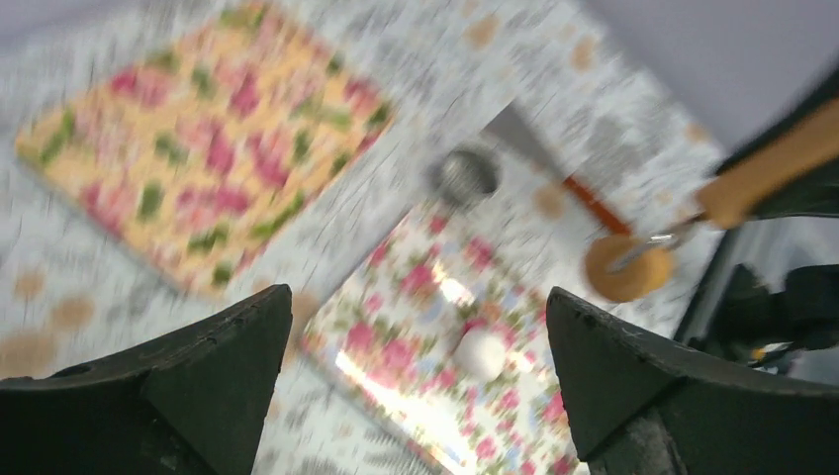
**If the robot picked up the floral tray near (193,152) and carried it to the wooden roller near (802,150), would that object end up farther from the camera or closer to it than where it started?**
Closer.

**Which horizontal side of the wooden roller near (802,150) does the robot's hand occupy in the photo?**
Left.

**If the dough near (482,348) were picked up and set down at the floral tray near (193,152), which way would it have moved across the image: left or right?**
Left.

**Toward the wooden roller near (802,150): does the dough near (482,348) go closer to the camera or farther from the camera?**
Closer.

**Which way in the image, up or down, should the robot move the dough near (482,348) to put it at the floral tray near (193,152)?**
Up.

